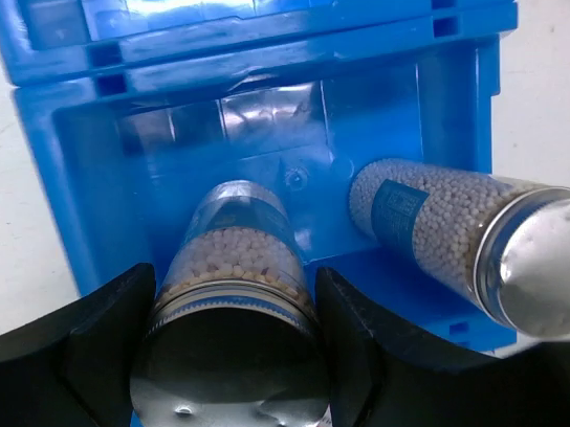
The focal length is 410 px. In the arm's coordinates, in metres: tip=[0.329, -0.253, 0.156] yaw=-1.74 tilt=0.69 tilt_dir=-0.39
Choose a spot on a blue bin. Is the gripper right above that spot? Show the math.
Blue bin: pixel (62, 25)
Going straight down, the gripper lands at: (234, 275)
Error right in the image ≈ -0.069 m
Error up in the image ≈ 0.099 m
Image right, in the arm's axes = (cos(yaw), sin(yaw)) = (cos(-1.74), sin(-1.74)) = (-0.168, -0.986)
Image up, in the arm's axes = (-sin(yaw), cos(yaw)) = (0.986, -0.168)
Move = error right × image right + error up × image up = -0.069 × (-0.168, -0.986) + 0.099 × (0.986, -0.168) = (0.109, 0.051) m
Target = tip + move = (0.329, -0.253) + (0.109, 0.051) = (0.438, -0.202) m
Distance to move = √(0.109² + 0.051²) = 0.120 m
Lined up (within 0.02 m)? 0.120 ≥ 0.02, so no
